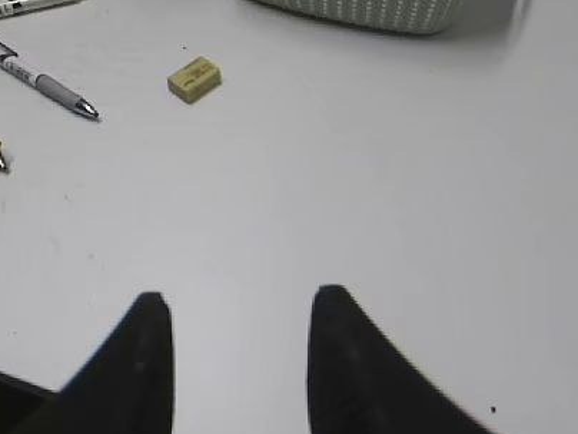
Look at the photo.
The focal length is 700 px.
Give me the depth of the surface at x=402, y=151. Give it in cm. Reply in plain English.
The surface at x=402, y=151 sits about 44.4 centimetres away.
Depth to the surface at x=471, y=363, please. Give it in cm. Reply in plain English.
I'd say 35.9 centimetres.
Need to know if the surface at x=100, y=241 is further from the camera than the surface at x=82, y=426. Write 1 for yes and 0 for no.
1
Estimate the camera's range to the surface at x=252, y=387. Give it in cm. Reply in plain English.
About 35.0 centimetres from the camera.
